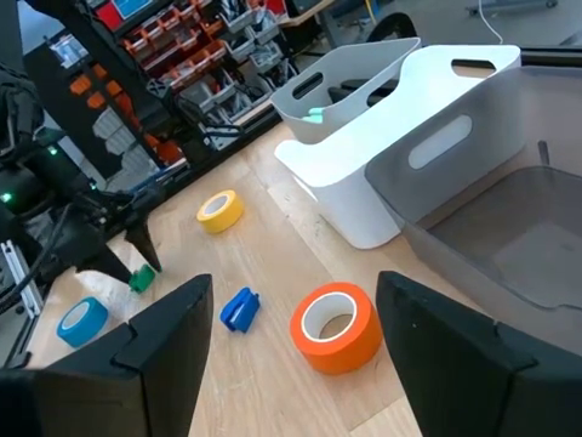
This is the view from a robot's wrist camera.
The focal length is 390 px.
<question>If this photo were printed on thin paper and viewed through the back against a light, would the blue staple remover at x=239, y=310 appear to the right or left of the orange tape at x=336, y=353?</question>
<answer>Right</answer>
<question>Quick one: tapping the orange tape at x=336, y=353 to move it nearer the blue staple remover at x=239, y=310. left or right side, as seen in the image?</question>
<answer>Right</answer>
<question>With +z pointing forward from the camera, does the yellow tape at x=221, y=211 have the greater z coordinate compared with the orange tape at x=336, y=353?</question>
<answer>Yes</answer>
